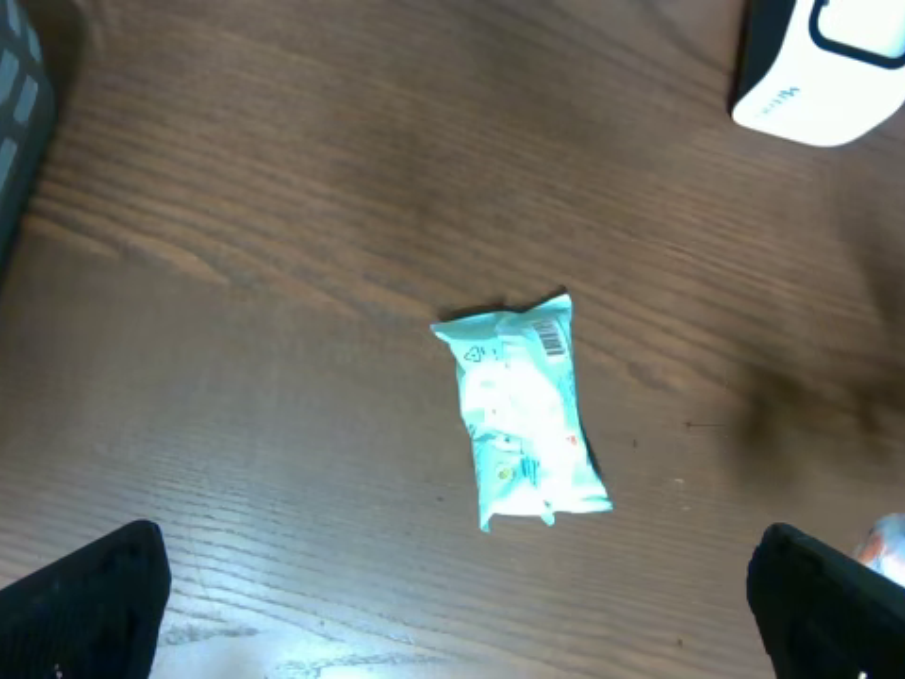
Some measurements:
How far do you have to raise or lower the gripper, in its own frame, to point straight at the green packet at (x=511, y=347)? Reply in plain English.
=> The TCP, moving up or down in the end effector's frame to center on the green packet at (x=511, y=347), needs to go 78 mm down.
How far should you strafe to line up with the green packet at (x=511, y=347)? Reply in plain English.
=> I need to move sideways to line up with the green packet at (x=511, y=347), and the move is 31 mm right.
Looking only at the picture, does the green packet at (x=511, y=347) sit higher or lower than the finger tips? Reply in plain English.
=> In the picture, the green packet at (x=511, y=347) appears higher than the finger tips.
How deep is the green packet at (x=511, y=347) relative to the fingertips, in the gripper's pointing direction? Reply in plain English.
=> Depth-wise, along the approach, the green packet at (x=511, y=347) lies in front of the fingers by 228 mm.
